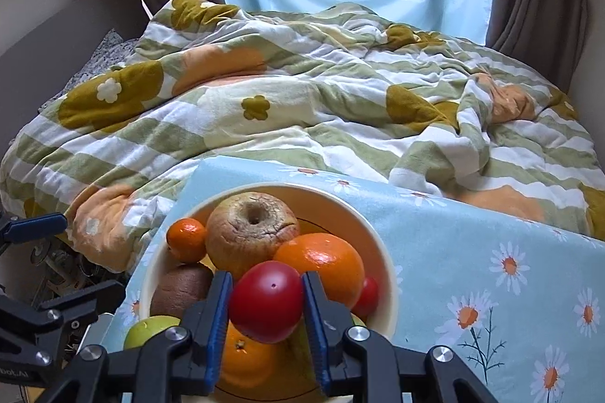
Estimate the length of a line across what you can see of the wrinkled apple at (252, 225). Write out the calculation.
True size ≈ 6.8 cm
Edges: (207, 253), (286, 205)
Apparent size = √((286 − 207)² + (253 − 205)²) = 92 px
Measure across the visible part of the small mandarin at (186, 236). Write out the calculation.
True size ≈ 3.8 cm
Edges: (186, 217), (186, 264)
Apparent size = 264 − 217 = 47 px
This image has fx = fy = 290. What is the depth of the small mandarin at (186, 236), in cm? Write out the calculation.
Distance = focal length × true size ÷ apparent size = 290 × 3.8 ÷ 47 = 23.4 cm
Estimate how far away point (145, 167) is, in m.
0.629
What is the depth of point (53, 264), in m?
0.902
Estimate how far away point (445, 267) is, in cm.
21.5
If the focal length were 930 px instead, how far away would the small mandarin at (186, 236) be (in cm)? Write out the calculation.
Distance = focal length × true size ÷ apparent size = 930 × 3.8 ÷ 47 = 75.2 cm
